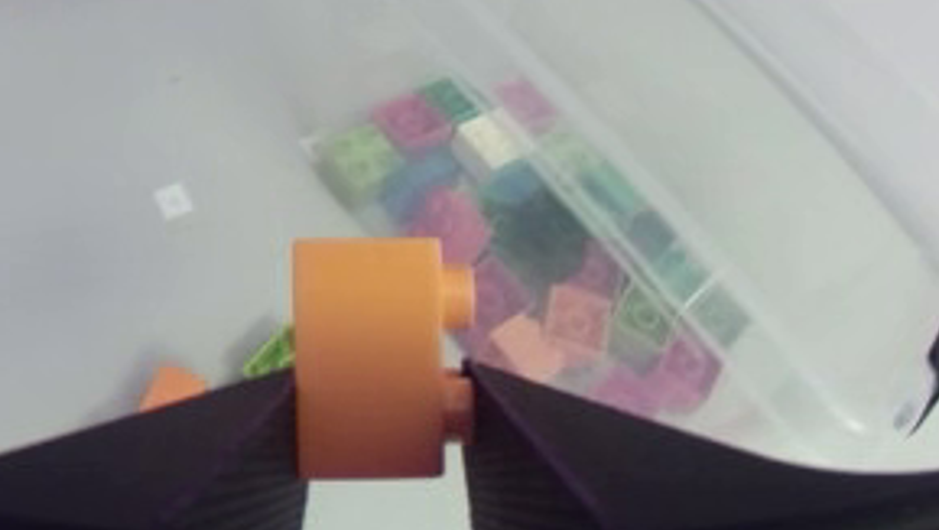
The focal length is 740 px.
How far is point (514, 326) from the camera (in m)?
0.29
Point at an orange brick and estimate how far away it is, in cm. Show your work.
Pixel: (372, 356)
Endpoints: (383, 238), (383, 479)
Size in the image = 479 - 238 = 241 px
Real size ≈ 3.1 cm
Distance = focal length * real size / size in the image = 740 * 3.1 / 241 = 9.5 cm
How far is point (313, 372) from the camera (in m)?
0.09
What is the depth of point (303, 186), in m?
0.38
